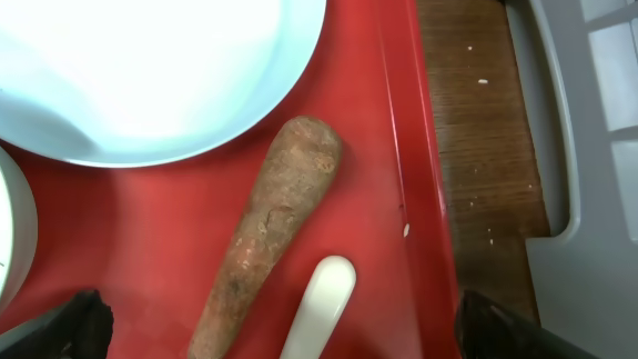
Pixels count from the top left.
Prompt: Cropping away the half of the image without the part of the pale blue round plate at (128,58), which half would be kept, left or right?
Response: left

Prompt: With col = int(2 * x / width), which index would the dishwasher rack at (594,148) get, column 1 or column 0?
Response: column 1

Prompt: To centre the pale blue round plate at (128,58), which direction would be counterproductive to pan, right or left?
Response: right

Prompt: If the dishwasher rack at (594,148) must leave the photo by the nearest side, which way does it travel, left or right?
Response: right

